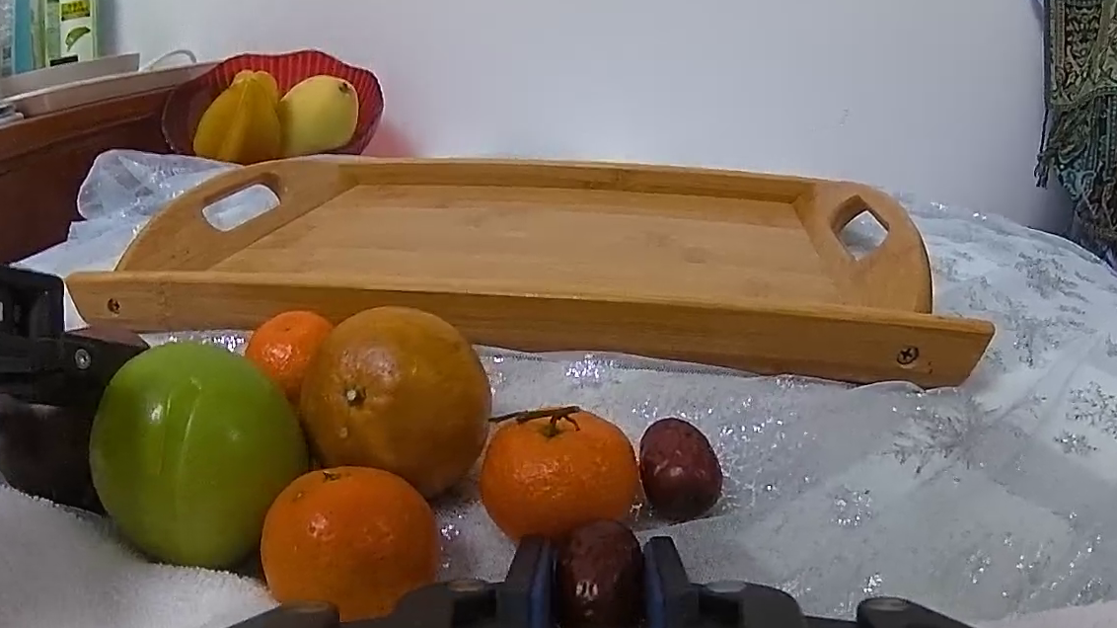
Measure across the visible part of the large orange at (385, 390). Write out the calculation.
Physical size ≈ 5.0 cm
Endpoints: (311, 365), (487, 425)
Size in the image = √((487 − 311)² + (425 − 365)²) = 186 px
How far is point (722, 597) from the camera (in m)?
0.101
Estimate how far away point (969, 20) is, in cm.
65.9
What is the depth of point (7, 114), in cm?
45.6
